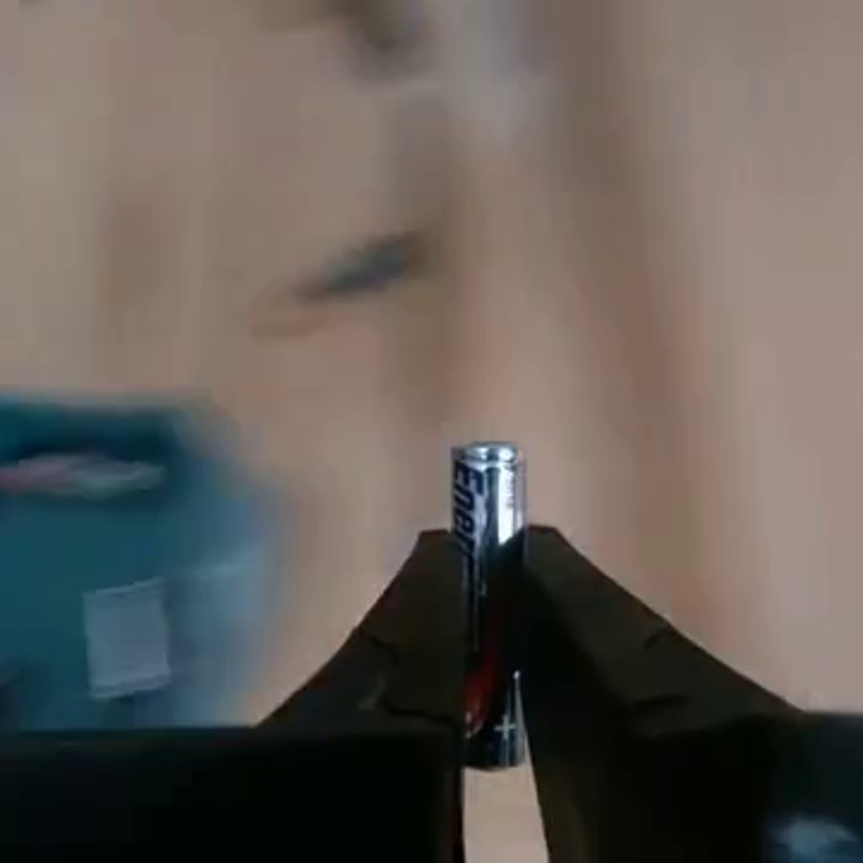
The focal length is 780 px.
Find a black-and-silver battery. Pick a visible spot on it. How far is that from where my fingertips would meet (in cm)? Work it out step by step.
Where the fingertips would meet: at (491, 569), depth: about 10.9 cm
Black-and-silver battery: at (485, 463), depth: about 10.2 cm
Ahead = object depth - fingertip depth = 10.2 - 10.9 = -0.7 cm
Right of the fingertips: about -0.2 cm
Down from the fingertips: about -1.5 cm
Total distance = sqrt(ahead^2 + right^2 + down^2) = sqrt((-0.7)^2 + (-0.2)^2 + (-1.5)^2) = 1.7 cm
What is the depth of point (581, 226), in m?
0.238
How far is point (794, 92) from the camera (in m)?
0.234
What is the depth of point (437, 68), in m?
0.265
